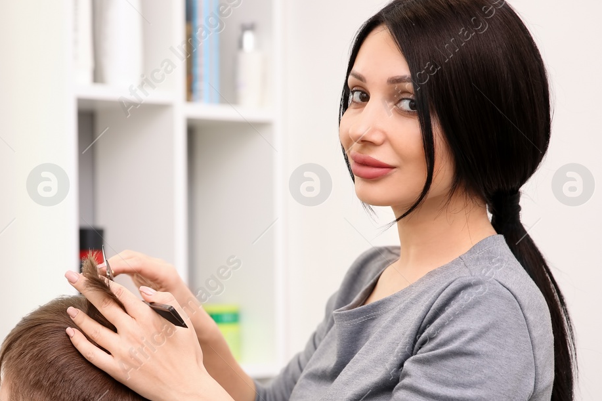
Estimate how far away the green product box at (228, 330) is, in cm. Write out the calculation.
Opposite edges: (206, 304), (240, 359)
Physical size ≈ 17.7 cm
Size in the image = √((240 - 206)² + (359 - 304)²) = 65 px
Focal length ≈ 850 px
Depth = focal length × physical size / size in the image = 850 × 17.7 / 65 = 231.5 cm
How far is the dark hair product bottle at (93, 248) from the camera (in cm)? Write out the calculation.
Opposite edges: (79, 227), (79, 270)
Physical size ≈ 10.3 cm
Size in the image = 270 - 227 = 43 px
Depth = focal length × physical size / size in the image = 850 × 10.3 / 43 = 203.6 cm
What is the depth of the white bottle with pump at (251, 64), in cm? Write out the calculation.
Opposite edges: (250, 23), (249, 106)
Physical size ≈ 22.3 cm
Size in the image = √((250 - 249)² + (106 - 23)²) = 83 px
Depth = focal length × physical size / size in the image = 850 × 22.3 / 83 = 228.4 cm
